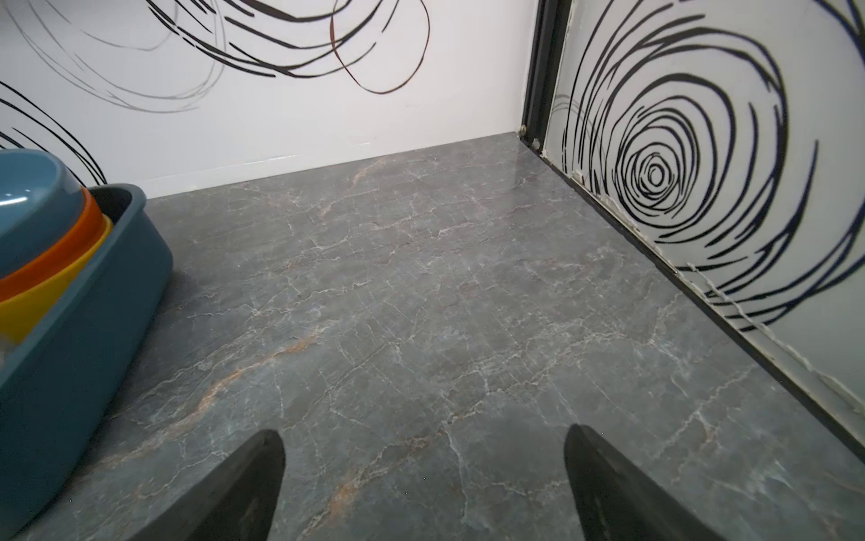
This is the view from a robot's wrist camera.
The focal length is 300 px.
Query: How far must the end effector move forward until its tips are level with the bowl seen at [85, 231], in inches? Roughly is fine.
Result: 6
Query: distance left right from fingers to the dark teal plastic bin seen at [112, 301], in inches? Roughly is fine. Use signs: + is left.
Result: 8
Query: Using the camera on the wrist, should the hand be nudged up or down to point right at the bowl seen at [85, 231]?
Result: up
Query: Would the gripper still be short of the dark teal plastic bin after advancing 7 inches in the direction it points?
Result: no
